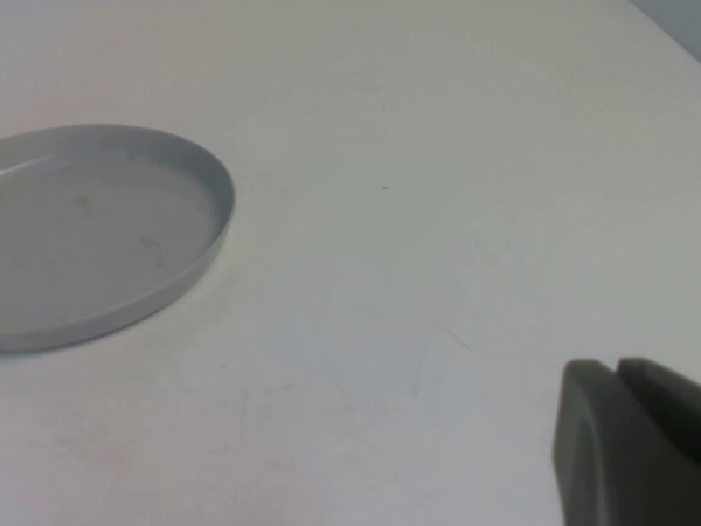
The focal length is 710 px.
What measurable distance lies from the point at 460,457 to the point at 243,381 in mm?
99

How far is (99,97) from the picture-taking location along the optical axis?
21.36 inches

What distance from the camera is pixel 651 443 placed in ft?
0.293

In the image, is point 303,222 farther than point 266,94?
No

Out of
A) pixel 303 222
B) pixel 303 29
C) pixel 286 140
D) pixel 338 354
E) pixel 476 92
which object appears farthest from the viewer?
pixel 303 29

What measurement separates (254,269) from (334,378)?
9.0 cm

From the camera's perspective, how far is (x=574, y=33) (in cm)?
67.7

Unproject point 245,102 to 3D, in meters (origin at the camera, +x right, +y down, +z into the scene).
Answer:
(-0.079, -0.122, 0.542)

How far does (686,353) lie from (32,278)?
320 millimetres

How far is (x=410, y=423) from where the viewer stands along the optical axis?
29.2 centimetres

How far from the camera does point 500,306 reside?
353 mm

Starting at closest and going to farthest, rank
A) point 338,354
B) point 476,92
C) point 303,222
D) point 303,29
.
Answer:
point 338,354 → point 303,222 → point 476,92 → point 303,29

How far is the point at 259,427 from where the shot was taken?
0.289m

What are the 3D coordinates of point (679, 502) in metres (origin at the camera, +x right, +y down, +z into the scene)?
(0.035, 0.026, 0.077)

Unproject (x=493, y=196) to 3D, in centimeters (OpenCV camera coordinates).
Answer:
(8.8, -4.1, 43.8)

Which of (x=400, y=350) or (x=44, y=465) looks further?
(x=400, y=350)

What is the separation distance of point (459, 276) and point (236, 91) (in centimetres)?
27.4

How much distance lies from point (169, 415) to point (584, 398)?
22.5cm

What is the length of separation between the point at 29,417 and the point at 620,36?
0.602 metres

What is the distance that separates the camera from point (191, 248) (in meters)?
0.384

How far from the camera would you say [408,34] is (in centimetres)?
67.0

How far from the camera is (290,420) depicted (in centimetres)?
29.2

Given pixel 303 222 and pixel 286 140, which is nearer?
pixel 303 222
